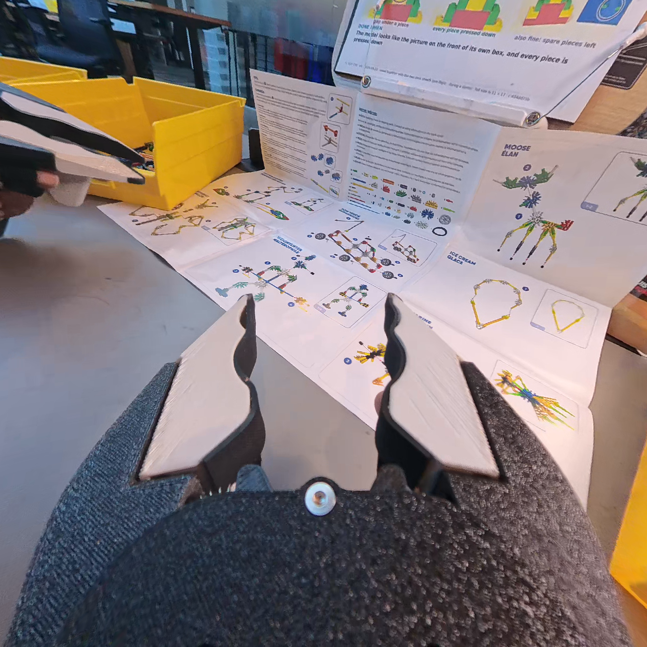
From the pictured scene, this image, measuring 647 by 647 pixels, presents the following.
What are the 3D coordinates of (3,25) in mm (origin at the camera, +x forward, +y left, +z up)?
(3915, 4615, 4294)

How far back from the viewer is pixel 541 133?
266 mm

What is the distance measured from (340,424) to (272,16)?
18.717ft

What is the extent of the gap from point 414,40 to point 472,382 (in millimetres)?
411

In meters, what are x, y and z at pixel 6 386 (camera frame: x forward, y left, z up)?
(0.179, 0.209, -0.042)

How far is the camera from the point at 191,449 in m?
0.06

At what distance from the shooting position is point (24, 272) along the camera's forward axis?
256 mm

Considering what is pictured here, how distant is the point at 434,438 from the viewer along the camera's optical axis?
0.07 meters

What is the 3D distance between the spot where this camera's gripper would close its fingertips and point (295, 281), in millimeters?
154

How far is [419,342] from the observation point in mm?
99

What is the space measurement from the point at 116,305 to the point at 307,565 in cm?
27.4

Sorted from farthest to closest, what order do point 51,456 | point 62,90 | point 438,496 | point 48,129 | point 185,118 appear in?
point 62,90 → point 185,118 → point 48,129 → point 51,456 → point 438,496

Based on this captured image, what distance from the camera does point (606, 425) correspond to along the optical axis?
216 millimetres

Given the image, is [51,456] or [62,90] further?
[62,90]

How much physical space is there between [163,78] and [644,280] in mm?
6101

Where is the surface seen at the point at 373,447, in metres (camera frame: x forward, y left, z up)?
(0.182, -0.034, -0.083)

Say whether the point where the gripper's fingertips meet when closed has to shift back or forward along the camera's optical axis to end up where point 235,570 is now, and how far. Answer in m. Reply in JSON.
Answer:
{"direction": "back", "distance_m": 0.110}

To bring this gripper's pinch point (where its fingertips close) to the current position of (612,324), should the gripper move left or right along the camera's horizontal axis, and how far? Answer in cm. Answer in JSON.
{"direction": "right", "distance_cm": 31.9}

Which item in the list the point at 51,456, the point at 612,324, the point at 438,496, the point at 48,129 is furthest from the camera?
the point at 612,324

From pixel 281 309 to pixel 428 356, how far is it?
0.19m

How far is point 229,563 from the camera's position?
0.04 meters

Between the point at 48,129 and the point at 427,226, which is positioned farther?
the point at 427,226

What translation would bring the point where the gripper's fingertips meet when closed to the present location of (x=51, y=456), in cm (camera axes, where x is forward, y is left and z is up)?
(0.2, 15.5, -9.0)

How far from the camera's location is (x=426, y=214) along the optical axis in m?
0.39

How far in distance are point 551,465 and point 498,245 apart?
355 mm

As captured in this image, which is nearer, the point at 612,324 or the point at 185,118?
the point at 612,324

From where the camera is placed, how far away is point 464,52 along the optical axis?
0.29m
